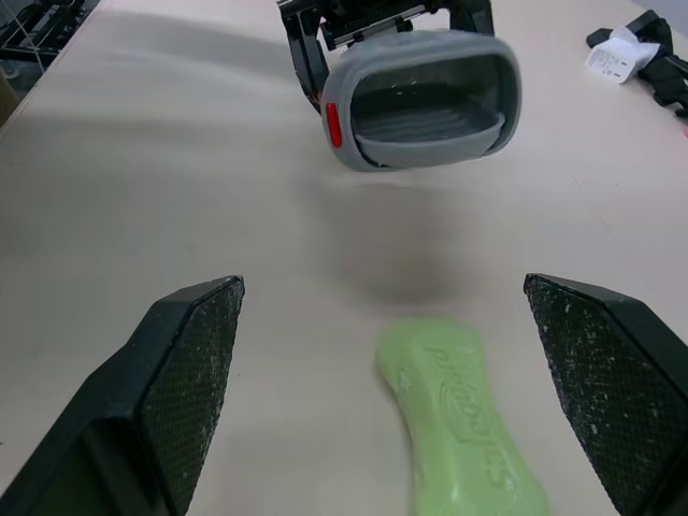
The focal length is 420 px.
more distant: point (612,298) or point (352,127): point (352,127)
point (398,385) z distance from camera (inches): 6.7
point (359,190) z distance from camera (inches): 10.3
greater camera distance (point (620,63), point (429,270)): point (620,63)
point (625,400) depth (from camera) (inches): 2.6
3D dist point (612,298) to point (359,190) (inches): 7.7
